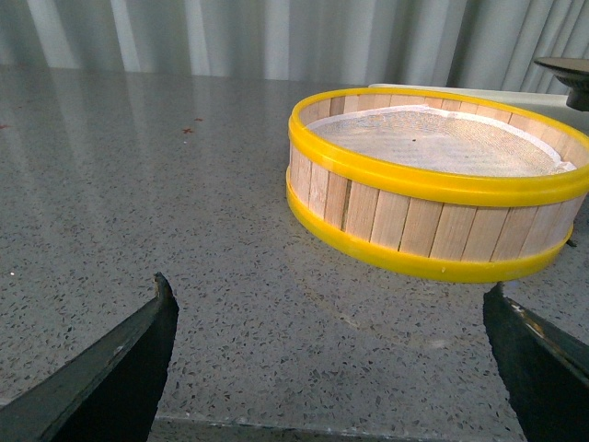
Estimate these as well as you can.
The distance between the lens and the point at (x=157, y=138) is 419 millimetres.
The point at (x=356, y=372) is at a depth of 165 millimetres.
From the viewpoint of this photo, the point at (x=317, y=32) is 718 millimetres away.
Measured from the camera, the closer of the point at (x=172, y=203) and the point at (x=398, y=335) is the point at (x=398, y=335).
